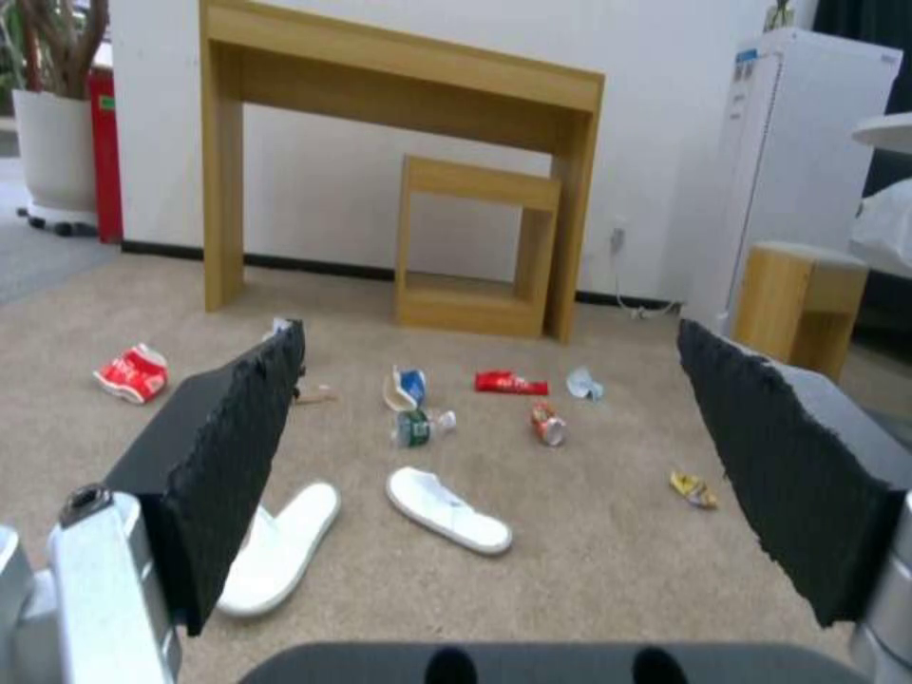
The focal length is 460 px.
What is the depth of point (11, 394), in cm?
101.5
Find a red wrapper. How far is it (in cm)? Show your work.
Position in the image: (492, 381)
Edge pixels: (475, 380), (547, 384)
Size in pixels = √((547 − 475)² + (384 − 380)²) = 72 px
Physical size ≈ 22.3 cm
Distance = focal length × physical size ÷ size in pixels = 460 × 22.3 ÷ 72 = 142.5 cm
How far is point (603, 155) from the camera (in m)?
2.374
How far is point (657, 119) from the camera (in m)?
2.383
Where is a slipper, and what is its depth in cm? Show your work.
Position in the image: (416, 492)
Edge pixels: (390, 475), (503, 550)
Size in pixels = √((503 − 390)² + (550 − 475)²) = 136 px
Physical size ≈ 25.3 cm
Distance = focal length × physical size ÷ size in pixels = 460 × 25.3 ÷ 136 = 85.6 cm
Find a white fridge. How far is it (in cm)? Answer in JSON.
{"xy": [789, 174], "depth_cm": 191.7}
